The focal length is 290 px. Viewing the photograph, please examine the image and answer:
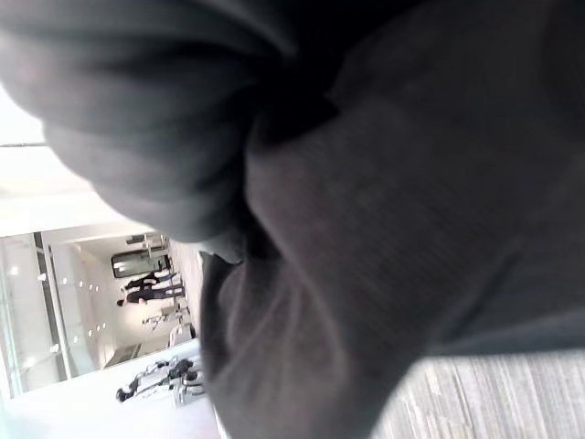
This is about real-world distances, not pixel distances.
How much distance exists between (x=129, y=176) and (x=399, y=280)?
6.2cm

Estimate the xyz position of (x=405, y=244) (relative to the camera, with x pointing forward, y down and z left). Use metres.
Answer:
(0.056, 0.002, -0.024)

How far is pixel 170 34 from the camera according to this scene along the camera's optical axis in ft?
0.163

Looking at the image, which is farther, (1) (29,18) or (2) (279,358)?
(2) (279,358)

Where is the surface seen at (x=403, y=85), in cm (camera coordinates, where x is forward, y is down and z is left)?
(5.9, -3.0, -2.5)

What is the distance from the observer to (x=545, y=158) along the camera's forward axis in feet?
0.185

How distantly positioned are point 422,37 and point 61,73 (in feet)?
0.232

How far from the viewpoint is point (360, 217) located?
0.190 feet

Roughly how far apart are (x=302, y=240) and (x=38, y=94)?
59 millimetres

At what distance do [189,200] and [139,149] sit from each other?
0.016 metres

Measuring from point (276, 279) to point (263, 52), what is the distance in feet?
0.164

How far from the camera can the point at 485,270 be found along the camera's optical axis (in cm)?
5.4

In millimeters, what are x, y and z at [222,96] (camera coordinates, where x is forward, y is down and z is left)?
(60, -29, 12)

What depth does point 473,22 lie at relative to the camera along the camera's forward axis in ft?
0.192

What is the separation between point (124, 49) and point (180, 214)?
0.036 metres

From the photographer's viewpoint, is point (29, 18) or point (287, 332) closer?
point (29, 18)

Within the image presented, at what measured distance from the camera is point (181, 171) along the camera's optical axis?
0.065 meters

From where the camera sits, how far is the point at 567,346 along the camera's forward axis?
6.4 centimetres

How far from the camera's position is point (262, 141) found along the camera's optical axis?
0.062 meters

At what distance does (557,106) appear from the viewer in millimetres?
56
